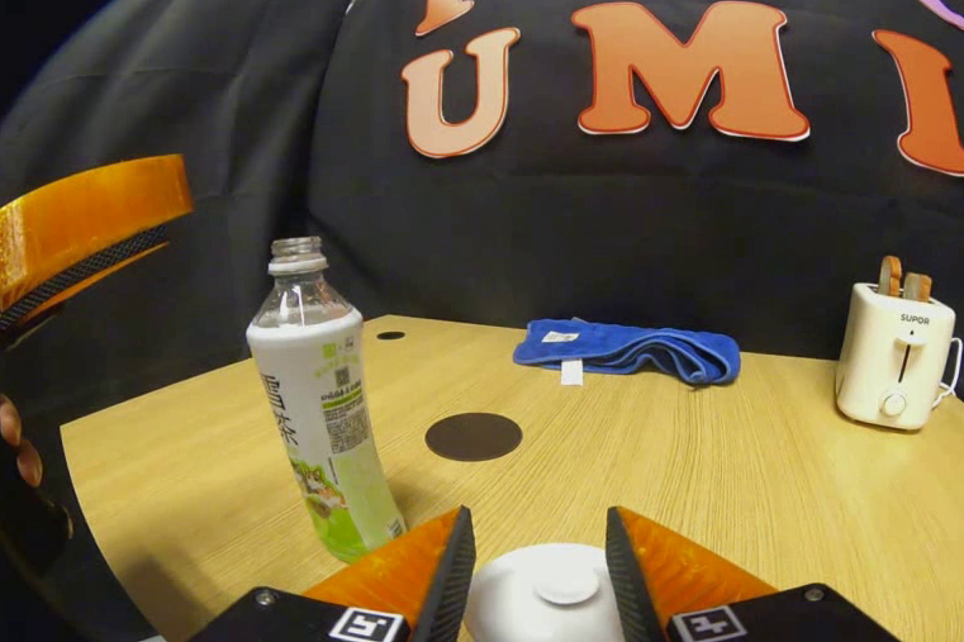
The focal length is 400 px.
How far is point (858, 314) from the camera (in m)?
0.358
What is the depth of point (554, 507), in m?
0.274
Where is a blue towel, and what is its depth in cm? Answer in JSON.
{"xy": [692, 355], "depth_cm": 50.1}
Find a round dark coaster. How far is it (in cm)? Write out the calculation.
Position in the image: (473, 437)
Endpoints: (426, 436), (521, 436)
Size in the image = 521 - 426 = 95 px
Physical size ~ 9.4 cm
Distance = focal length * physical size / size in the image = 400 * 9.4 / 95 = 39.6 cm
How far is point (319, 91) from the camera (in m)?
0.799
